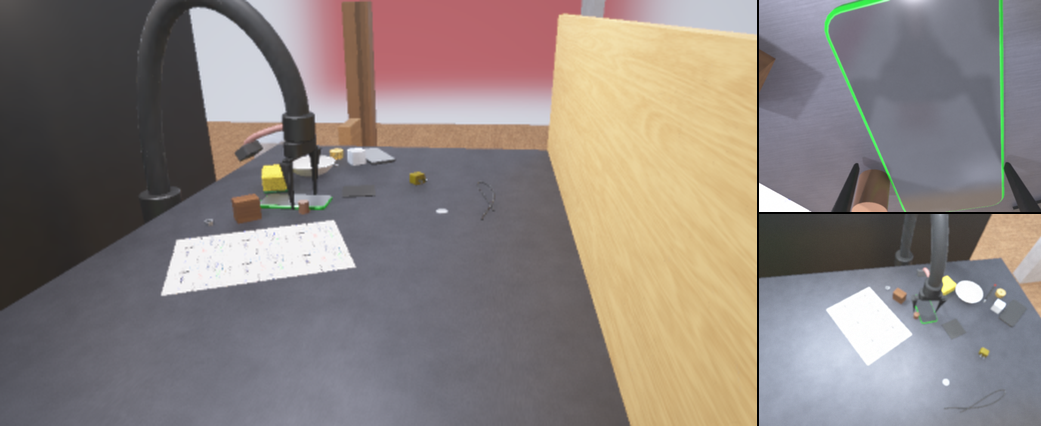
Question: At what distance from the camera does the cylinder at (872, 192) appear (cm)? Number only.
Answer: 14.1

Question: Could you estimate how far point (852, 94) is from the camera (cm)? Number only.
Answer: 11.4

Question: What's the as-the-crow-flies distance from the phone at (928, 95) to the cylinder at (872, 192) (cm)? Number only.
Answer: 7.2

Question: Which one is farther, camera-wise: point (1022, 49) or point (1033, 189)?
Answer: point (1033, 189)

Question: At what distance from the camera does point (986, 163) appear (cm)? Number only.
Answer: 13.8

